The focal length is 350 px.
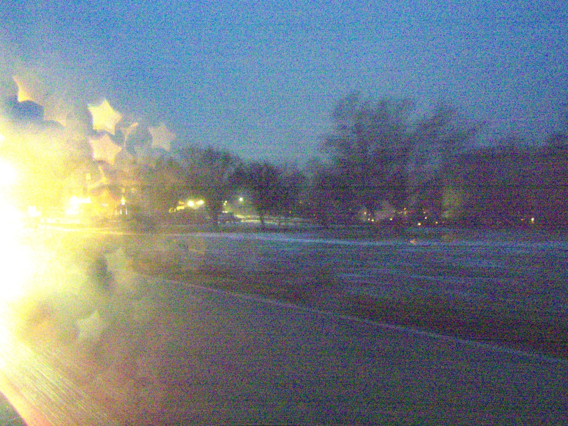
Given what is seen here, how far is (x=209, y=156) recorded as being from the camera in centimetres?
3562

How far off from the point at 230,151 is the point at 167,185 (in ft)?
29.6

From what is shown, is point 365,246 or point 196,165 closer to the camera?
point 365,246

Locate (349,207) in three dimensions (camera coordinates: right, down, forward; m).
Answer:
(8.30, -0.72, 46.04)

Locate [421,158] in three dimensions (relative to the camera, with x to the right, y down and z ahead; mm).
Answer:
(8049, -3096, 21279)

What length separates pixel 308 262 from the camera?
9.77m

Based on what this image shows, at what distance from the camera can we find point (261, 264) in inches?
391

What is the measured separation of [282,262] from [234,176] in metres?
23.9

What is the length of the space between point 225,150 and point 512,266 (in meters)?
33.3

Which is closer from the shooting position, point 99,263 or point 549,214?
point 99,263

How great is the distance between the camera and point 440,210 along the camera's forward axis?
6696cm

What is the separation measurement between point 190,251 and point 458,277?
9278 mm

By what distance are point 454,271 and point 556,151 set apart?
76.8 metres

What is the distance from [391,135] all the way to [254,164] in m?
23.8

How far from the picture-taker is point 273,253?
12739 mm

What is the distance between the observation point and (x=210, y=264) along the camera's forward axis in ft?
33.0

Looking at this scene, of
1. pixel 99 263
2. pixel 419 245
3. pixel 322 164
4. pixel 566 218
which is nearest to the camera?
pixel 99 263

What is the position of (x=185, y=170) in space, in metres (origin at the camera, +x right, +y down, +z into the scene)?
(-10.18, -4.26, 36.07)

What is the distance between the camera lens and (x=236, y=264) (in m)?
10.1

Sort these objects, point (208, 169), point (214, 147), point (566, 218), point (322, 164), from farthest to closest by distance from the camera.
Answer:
point (566, 218), point (214, 147), point (208, 169), point (322, 164)

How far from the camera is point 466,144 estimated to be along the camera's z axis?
21736 mm

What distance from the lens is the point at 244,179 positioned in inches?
1504

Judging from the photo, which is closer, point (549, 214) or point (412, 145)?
point (412, 145)
